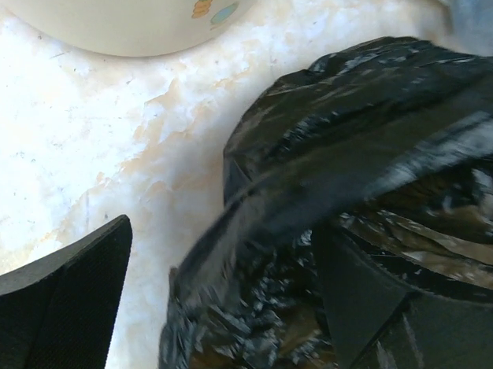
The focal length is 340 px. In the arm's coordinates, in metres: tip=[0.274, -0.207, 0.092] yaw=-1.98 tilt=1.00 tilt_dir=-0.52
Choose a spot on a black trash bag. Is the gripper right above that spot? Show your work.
Black trash bag: at (388, 146)
Spot straight below the gripper: (221, 224)
Offset right in the image ≈ 0.051 m
Offset up in the image ≈ 0.026 m
Image right, in the arm's axes = (cos(yaw), sin(yaw)) = (cos(-1.98), sin(-1.98)) = (-0.398, -0.917)
Image up, in the arm's axes = (-sin(yaw), cos(yaw)) = (0.917, -0.398)
Move = offset right × image right + offset up × image up = 0.051 × (-0.398, -0.917) + 0.026 × (0.917, -0.398) = (0.004, -0.057) m
Goal = tip + move = (0.274, -0.207) + (0.004, -0.057) = (0.278, -0.264) m
Distance to move = √(0.004² + (-0.057)²) = 0.057 m
Lined up (within 0.02 m)? 0.057 ≥ 0.02, so no
